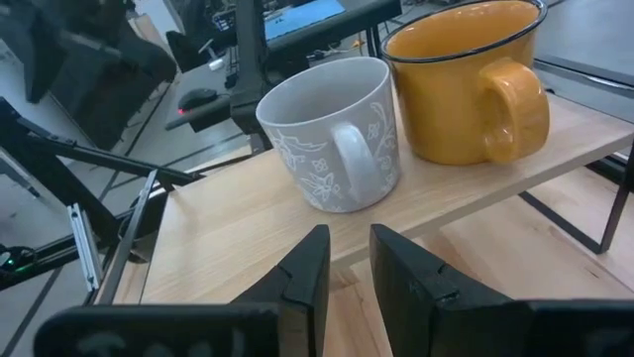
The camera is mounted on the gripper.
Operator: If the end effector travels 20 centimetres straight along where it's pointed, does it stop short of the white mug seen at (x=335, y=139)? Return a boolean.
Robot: false
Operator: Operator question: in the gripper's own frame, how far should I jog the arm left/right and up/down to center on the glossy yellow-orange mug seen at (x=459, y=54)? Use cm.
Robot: right by 7.6 centimetres, up by 5.9 centimetres
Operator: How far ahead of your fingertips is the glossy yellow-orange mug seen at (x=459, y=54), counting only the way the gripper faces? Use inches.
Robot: roughly 4.5 inches
